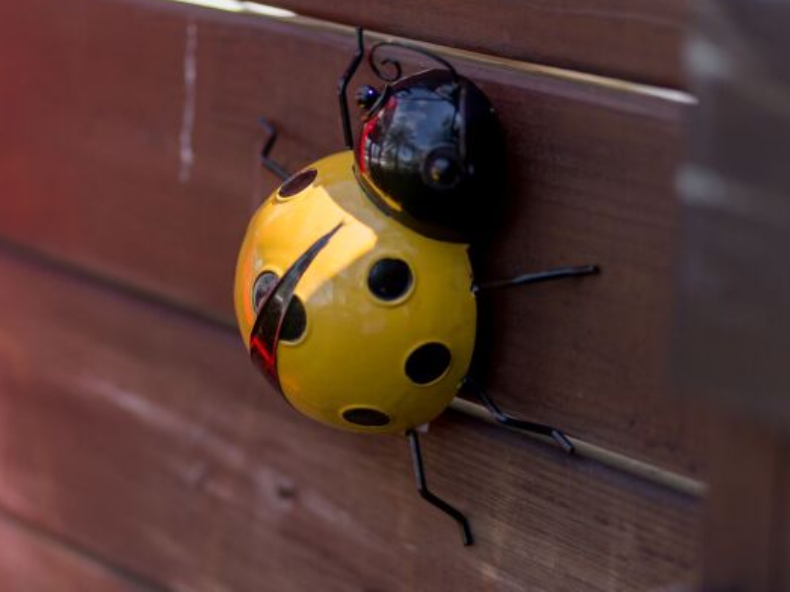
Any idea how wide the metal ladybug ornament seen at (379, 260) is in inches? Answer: 5.8
